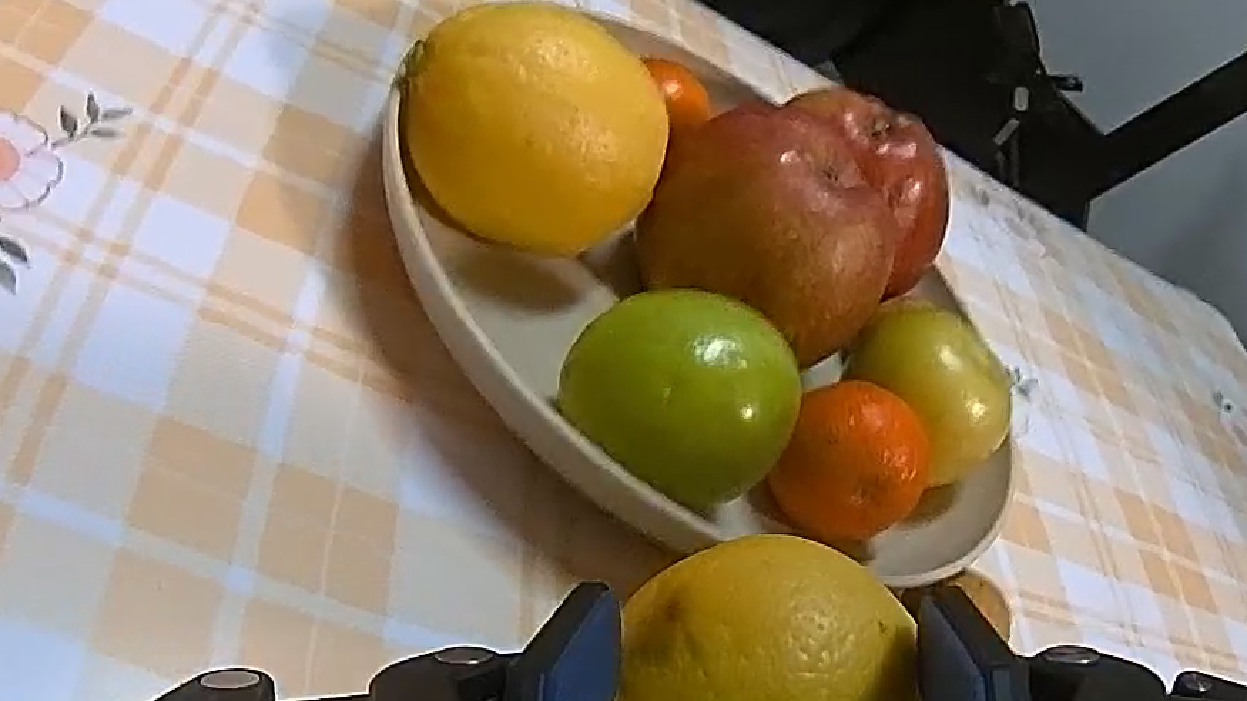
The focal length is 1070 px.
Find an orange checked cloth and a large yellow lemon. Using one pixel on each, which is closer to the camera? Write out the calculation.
Orange checked cloth: at (53, 386), depth ≈ 15.7 cm
Large yellow lemon: at (536, 123), depth ≈ 22.3 cm
Depths: 15.7 < 22.3
Closer: orange checked cloth
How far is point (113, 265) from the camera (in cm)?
18.1
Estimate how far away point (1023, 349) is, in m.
0.42
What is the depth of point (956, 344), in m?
0.27
